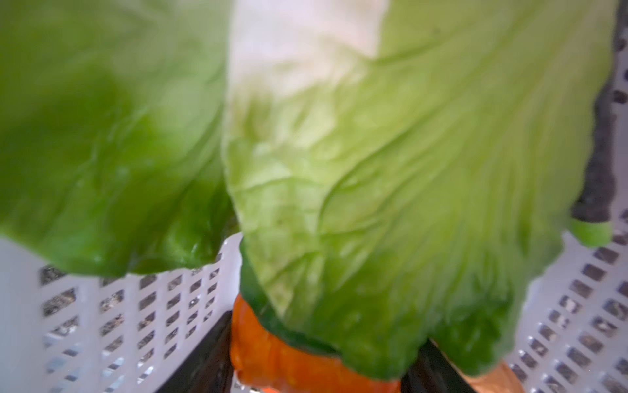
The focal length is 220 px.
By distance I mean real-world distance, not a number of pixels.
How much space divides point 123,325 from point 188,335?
0.177 feet

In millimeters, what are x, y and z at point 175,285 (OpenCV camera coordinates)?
(-68, 41, 109)

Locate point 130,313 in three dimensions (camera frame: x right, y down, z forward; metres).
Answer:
(-0.073, 0.044, 0.089)

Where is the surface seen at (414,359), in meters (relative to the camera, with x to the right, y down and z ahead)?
(0.032, 0.047, 0.068)

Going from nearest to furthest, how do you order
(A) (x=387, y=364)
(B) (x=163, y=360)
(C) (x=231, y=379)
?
(A) (x=387, y=364)
(C) (x=231, y=379)
(B) (x=163, y=360)

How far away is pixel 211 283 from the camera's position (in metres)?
0.138

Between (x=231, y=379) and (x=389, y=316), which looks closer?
(x=389, y=316)

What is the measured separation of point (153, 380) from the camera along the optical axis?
0.375 ft

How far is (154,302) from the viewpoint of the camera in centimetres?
9.9

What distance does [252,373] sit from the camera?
0.239 ft

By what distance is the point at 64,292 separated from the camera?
0.208ft

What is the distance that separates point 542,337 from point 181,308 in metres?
0.212

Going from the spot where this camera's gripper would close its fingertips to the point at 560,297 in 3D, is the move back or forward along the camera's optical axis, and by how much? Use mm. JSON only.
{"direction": "forward", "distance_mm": 35}

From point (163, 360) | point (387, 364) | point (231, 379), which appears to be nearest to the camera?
point (387, 364)

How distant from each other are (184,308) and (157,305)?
0.022 m

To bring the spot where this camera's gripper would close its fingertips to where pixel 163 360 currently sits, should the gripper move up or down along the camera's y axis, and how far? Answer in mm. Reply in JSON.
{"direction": "down", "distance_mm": 31}

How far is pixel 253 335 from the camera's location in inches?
2.86

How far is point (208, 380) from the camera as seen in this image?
6.8 centimetres

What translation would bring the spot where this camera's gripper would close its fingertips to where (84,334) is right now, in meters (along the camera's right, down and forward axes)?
(-0.075, -0.007, -0.021)

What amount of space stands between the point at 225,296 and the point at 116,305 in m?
0.082

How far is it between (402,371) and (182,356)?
5.24 inches

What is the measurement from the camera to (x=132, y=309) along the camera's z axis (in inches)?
3.50

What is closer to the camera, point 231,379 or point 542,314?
point 231,379

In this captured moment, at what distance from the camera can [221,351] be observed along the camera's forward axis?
77mm

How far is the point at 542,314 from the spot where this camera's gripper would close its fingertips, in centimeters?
15.0
